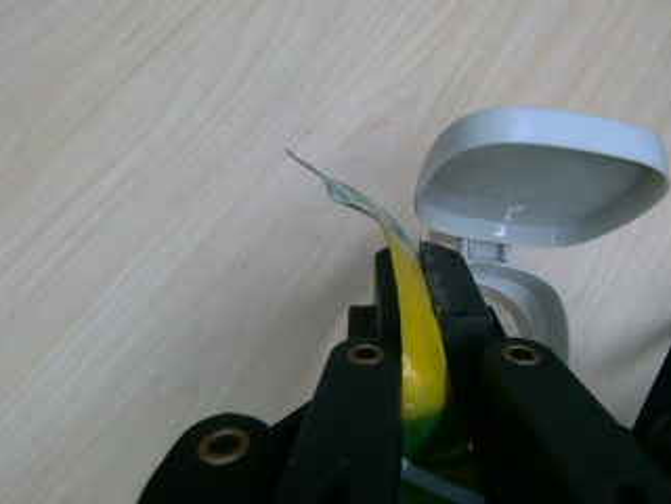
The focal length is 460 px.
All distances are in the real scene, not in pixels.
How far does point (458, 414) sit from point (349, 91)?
28.0 cm

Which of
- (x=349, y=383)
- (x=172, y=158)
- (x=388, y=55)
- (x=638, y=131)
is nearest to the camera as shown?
(x=349, y=383)

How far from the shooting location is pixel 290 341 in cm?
27.9

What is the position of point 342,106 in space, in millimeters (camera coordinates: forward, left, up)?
(317, -6, 101)

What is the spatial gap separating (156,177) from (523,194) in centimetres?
23.4

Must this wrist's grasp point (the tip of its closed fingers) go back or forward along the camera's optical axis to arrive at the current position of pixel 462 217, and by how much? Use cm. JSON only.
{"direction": "forward", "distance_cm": 6.6}

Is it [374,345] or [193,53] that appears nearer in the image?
[374,345]

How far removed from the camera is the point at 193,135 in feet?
1.02

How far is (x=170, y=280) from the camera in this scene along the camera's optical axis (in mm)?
287

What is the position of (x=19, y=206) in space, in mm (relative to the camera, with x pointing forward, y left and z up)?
(298, 194, 28)

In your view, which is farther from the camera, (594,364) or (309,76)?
(309,76)

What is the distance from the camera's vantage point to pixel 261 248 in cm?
29.2

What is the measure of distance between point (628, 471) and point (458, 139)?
0.10 meters

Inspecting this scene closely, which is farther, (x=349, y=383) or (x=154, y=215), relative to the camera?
(x=154, y=215)

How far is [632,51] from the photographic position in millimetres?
331

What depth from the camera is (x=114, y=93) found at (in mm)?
318

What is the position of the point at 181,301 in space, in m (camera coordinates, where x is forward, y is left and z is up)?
(0.284, 0.092, -0.030)

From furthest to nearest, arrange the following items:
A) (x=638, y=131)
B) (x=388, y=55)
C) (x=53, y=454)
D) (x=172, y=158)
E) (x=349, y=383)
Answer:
(x=388, y=55) → (x=172, y=158) → (x=53, y=454) → (x=638, y=131) → (x=349, y=383)

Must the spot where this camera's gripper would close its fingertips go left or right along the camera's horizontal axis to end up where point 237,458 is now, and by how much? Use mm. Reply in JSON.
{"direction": "left", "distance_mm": 31}

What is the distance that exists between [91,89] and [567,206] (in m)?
0.31

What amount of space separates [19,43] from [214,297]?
0.732ft

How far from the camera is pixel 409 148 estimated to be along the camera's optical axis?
0.31 metres

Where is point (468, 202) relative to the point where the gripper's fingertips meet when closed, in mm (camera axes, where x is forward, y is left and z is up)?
(57, -31, 26)

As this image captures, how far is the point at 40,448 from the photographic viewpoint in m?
0.27

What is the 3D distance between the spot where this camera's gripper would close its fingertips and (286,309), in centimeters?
18.0

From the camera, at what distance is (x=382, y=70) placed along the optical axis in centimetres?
32.4

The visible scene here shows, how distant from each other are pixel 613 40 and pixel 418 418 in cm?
37.9
